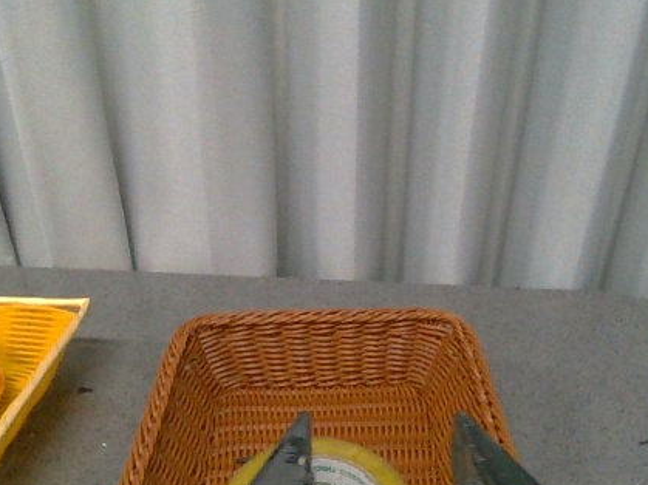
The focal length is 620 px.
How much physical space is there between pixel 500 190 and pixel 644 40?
0.195 meters

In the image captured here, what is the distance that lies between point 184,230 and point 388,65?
0.283m

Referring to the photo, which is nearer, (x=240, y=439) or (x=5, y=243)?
(x=240, y=439)

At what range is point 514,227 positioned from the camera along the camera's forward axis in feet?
2.327

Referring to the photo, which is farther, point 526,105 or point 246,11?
point 526,105

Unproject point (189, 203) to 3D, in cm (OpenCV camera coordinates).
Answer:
(-14.7, -4.2, 67.7)

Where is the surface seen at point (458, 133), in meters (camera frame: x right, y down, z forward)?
(0.138, -0.111, 0.642)

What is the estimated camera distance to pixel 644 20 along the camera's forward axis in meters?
0.574

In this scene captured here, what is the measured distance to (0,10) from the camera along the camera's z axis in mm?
574

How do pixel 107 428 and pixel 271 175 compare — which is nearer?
pixel 107 428

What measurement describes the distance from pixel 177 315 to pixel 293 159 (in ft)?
0.681

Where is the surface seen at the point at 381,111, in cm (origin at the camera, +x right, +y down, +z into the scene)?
(5.9, -13.4, 64.8)

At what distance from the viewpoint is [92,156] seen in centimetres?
64.8

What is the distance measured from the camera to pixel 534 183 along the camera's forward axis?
67.8 centimetres

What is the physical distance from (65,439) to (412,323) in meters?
0.293

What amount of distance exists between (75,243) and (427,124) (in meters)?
0.417

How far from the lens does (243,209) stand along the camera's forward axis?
675 mm

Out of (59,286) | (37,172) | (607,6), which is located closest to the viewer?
(607,6)

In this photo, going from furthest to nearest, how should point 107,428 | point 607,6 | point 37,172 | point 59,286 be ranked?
point 59,286
point 37,172
point 607,6
point 107,428

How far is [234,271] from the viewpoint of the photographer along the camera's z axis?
2.343 feet

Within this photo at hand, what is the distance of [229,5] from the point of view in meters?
0.582

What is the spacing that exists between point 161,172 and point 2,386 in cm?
27.7

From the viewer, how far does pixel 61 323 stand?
0.537 m
